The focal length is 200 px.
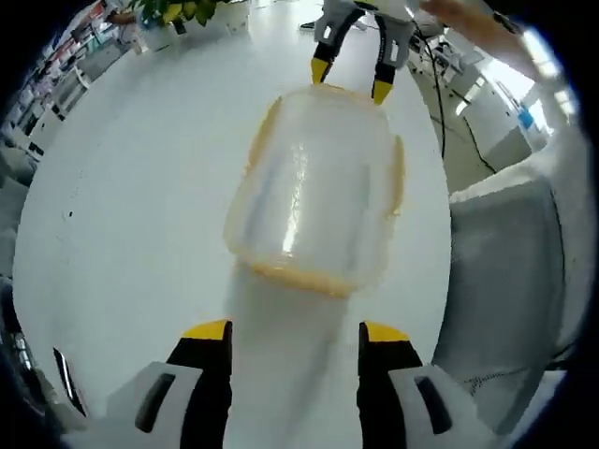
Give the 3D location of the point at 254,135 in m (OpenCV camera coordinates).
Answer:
(-0.053, -0.118, 0.219)

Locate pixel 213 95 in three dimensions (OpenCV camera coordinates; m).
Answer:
(-0.130, -0.212, 0.237)

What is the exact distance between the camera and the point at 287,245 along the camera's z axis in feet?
0.621

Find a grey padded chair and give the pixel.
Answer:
(505, 253)

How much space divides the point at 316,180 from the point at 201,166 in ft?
0.440

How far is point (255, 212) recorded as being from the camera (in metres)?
0.194

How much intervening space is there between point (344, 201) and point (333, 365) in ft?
0.563

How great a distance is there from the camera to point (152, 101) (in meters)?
0.232

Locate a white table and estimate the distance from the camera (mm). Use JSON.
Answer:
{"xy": [140, 207], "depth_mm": 184}

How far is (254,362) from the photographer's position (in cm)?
15.7

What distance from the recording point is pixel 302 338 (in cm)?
16.8

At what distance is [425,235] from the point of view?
0.207 metres

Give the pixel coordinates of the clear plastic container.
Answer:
[314, 182]

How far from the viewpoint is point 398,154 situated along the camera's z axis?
0.764ft

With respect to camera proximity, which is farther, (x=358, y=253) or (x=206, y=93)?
(x=206, y=93)

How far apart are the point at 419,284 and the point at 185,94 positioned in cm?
44.7

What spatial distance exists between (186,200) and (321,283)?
0.166m

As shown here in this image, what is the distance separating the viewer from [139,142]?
207 millimetres

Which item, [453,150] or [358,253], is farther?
[453,150]
